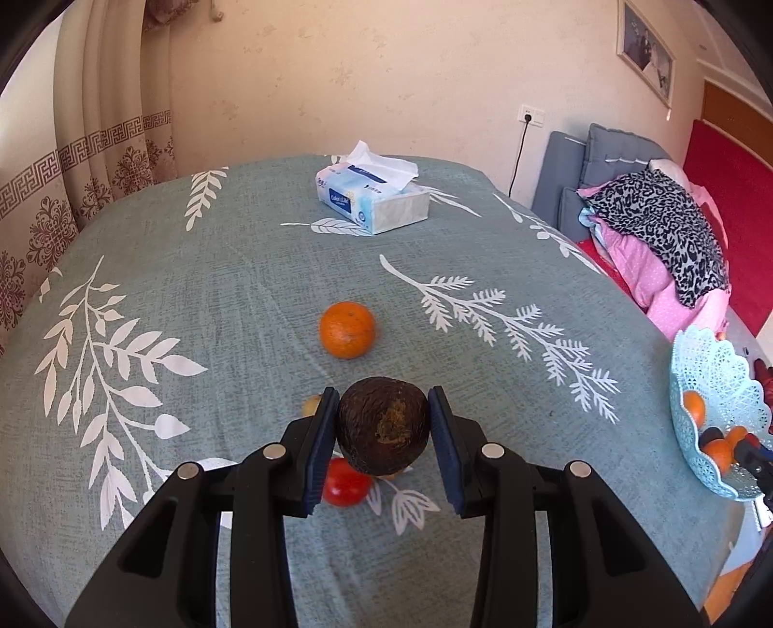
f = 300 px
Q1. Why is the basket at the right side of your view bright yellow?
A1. It isn't yellow; the basket is light blue.

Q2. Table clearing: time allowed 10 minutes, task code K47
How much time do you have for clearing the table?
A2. You have allowed me 10 minutes to clear the table.

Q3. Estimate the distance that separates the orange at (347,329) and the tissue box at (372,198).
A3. 17.4 cm

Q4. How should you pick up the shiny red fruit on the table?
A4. Gently, without squeezing hard.

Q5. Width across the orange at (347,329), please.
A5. 3.9 cm

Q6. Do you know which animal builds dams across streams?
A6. The beaver.

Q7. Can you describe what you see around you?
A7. I'm at a table covered with a grey-green cloth with white leafy branches, holding a dark brown round object in my gripper. Some fruit and a pack of tissues are on the table, and a light blue basket is at the right edge. Behind it are patterned curtains, a pale wall and a pile of fabrics.

